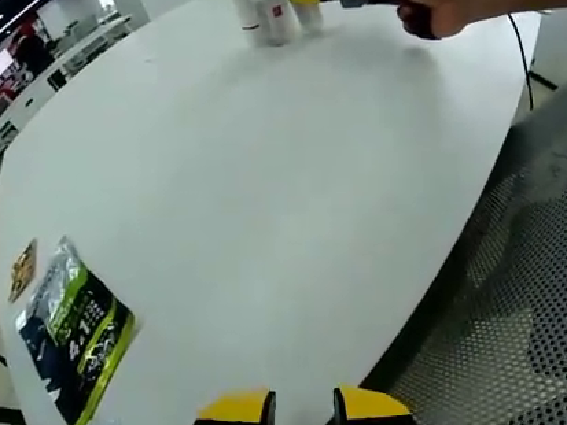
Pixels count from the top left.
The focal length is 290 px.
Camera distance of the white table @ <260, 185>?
Roughly 8.2 inches
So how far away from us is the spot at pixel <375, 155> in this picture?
Roughly 8.0 inches
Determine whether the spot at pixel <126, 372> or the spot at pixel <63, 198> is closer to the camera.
The spot at pixel <126, 372>
